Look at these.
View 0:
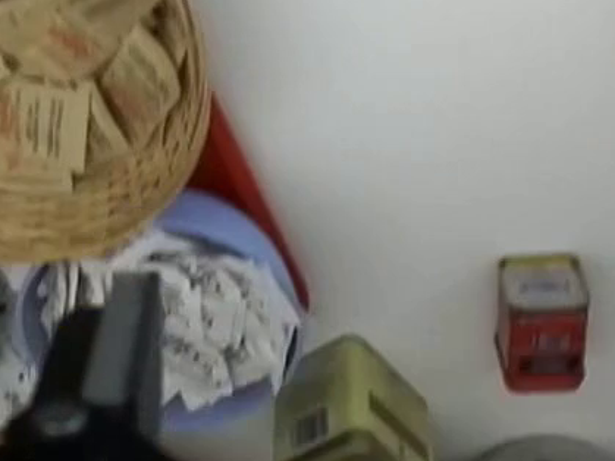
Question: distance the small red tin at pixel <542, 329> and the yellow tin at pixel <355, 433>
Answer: 4.6 inches

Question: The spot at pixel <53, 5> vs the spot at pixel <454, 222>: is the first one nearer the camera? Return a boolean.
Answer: true

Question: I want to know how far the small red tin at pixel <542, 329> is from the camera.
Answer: 23.6 inches

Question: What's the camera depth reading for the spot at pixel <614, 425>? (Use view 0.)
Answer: 28.0 inches

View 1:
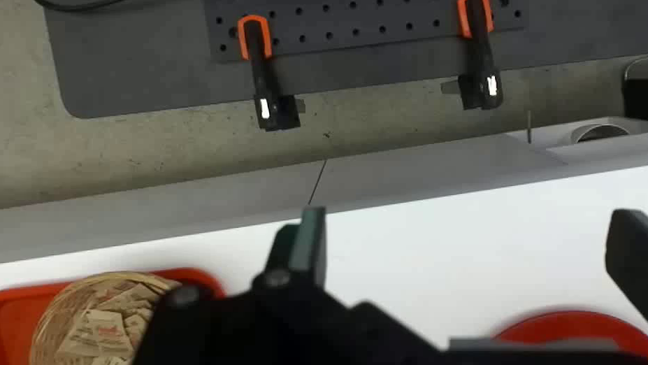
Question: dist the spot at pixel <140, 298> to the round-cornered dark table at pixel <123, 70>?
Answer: 9.9 inches

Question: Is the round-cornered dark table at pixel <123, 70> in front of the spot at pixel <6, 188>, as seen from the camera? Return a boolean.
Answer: true

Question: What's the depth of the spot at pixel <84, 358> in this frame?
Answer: 22.3 inches

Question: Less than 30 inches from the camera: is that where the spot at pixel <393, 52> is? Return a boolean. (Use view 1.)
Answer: true

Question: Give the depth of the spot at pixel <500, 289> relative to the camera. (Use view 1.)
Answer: 21.9 inches

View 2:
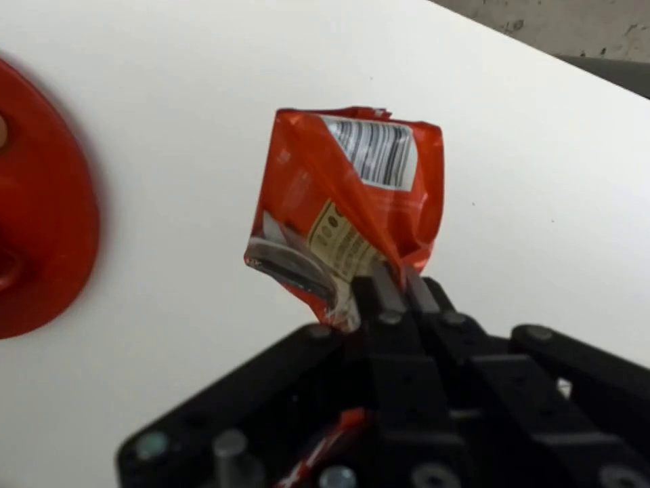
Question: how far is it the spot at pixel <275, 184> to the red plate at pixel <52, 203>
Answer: 11.0 inches

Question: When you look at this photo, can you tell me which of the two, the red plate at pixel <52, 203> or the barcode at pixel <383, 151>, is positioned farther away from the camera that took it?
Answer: the red plate

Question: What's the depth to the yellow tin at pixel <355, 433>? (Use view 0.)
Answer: 23.6 inches

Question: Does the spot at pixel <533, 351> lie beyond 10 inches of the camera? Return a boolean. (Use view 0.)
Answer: true

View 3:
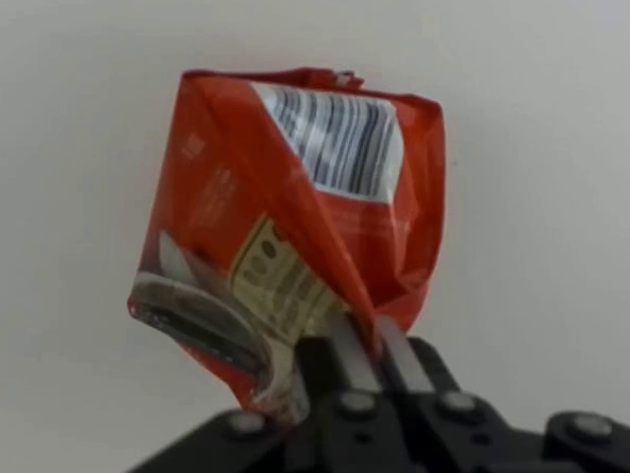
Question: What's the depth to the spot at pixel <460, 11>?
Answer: 9.1 inches

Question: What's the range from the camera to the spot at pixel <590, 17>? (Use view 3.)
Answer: 9.2 inches

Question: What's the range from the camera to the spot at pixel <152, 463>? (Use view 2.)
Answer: 3.2 inches

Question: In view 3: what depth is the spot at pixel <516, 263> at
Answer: 10.8 inches

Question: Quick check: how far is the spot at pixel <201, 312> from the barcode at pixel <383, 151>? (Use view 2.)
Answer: 11.9 inches

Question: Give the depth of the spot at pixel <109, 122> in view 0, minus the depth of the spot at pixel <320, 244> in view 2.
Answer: 13.0 inches

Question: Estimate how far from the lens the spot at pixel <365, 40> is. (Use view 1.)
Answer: 21.6 inches

